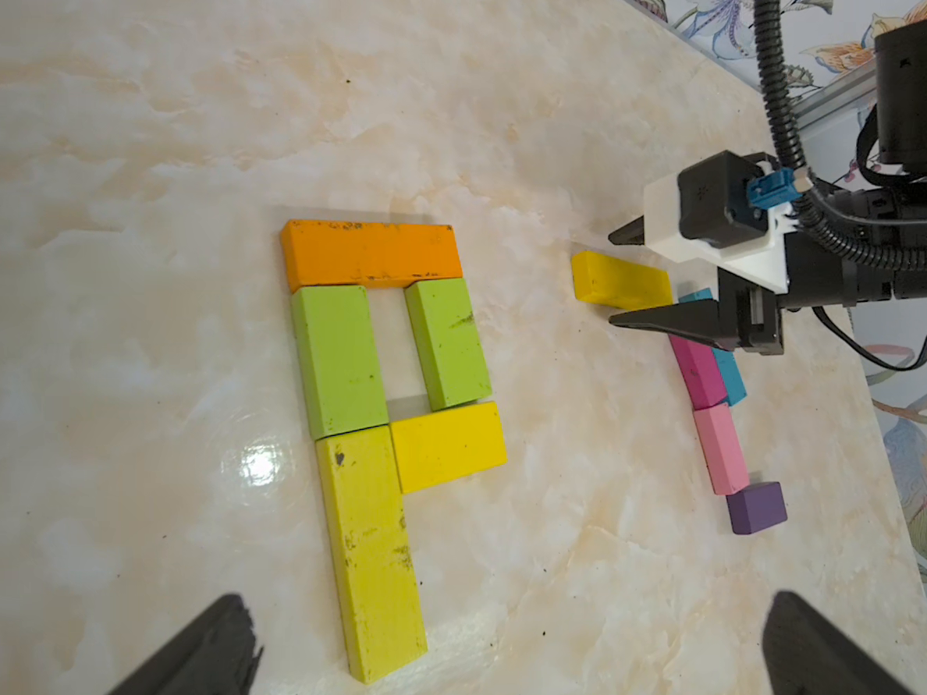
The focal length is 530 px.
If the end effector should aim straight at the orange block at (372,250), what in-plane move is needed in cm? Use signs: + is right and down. (-6.5, -0.8)
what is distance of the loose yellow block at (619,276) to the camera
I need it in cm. 36.2
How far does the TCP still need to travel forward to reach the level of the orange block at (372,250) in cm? 17.2
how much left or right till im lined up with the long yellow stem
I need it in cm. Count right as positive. -5.6
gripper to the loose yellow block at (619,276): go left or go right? right
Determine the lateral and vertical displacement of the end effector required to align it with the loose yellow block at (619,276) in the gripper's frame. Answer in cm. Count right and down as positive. (7.5, 4.5)
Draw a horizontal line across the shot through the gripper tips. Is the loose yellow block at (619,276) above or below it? above
